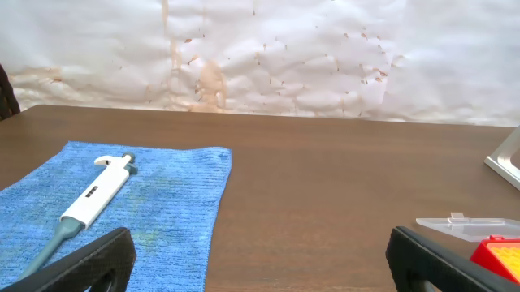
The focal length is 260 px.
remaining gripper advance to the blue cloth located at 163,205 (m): 0.199
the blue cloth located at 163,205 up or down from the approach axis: down
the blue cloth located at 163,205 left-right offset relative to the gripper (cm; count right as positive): -13.4
